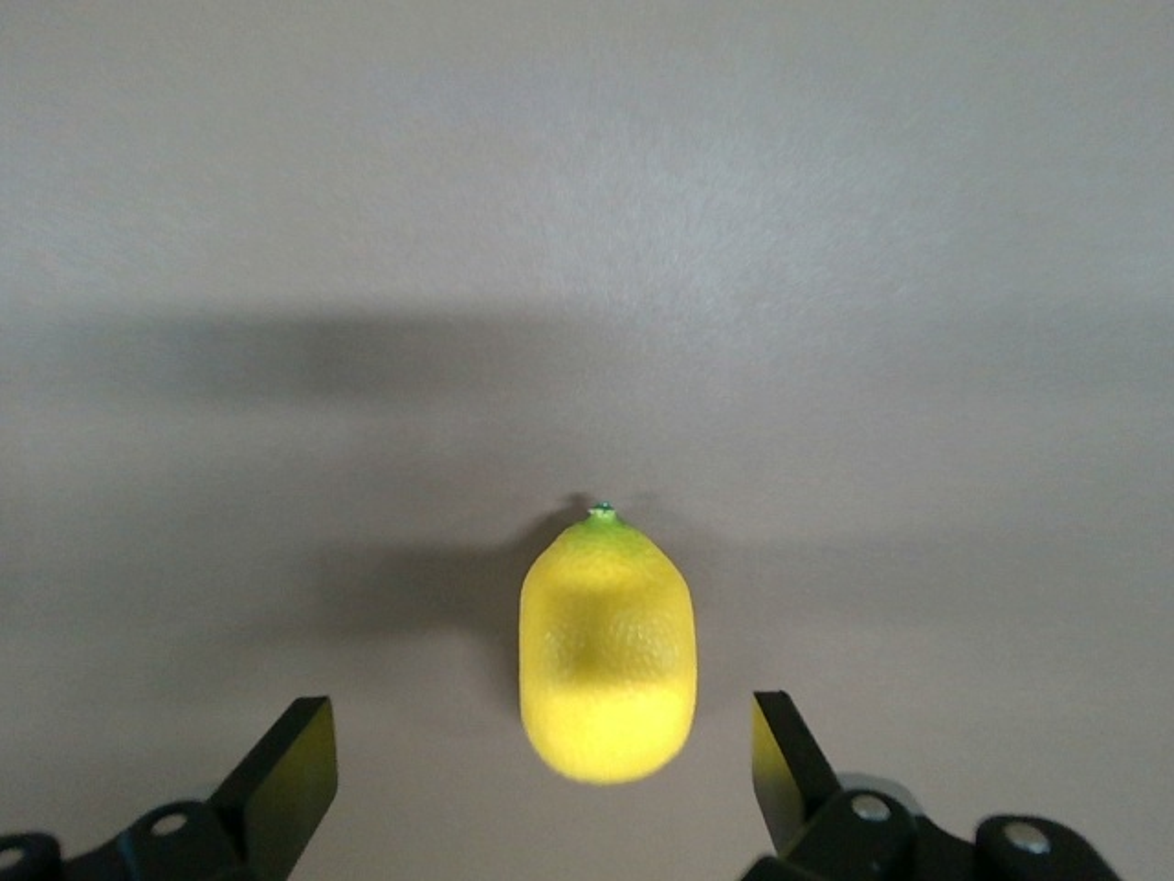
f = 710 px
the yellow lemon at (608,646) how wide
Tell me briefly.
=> Around 0.054 meters across.
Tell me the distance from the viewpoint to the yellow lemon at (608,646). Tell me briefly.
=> Roughly 0.201 meters from the viewpoint.
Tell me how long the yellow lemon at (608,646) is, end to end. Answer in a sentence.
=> It measures roughly 0.088 meters.
